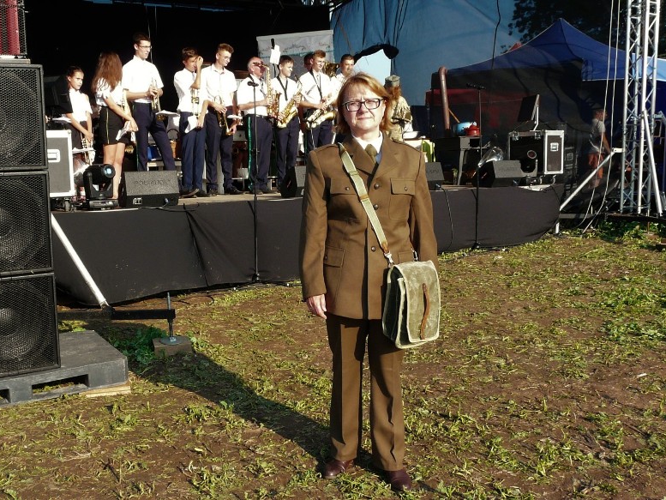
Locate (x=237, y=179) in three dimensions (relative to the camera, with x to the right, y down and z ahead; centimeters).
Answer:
(-144, -106, 1156)

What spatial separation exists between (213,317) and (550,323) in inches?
116

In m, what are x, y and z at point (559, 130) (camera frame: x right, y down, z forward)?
(3.58, -1.88, 12.19)

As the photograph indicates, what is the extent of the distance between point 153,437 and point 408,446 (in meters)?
1.39

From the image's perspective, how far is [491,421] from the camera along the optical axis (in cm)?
442

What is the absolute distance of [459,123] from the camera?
13.0 metres

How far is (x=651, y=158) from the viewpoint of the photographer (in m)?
10.7

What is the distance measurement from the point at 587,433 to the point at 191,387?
8.13 feet

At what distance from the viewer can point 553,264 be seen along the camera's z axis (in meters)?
9.35

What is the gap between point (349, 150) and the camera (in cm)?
345

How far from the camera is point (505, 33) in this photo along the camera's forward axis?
14247mm

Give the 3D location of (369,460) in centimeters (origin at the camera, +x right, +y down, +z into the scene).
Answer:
(18, 105, 386)

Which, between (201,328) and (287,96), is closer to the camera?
(201,328)

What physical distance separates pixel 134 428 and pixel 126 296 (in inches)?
113

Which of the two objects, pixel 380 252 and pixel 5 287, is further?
pixel 5 287

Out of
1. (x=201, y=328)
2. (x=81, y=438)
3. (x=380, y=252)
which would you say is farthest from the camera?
(x=201, y=328)

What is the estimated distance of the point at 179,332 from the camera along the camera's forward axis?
633cm

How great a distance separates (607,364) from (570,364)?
0.81ft

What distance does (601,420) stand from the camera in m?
4.39

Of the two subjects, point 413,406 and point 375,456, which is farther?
point 413,406

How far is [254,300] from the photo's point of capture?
7.52 meters

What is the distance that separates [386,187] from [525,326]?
357 cm

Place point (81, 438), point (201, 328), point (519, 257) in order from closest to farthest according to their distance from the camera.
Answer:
point (81, 438) < point (201, 328) < point (519, 257)
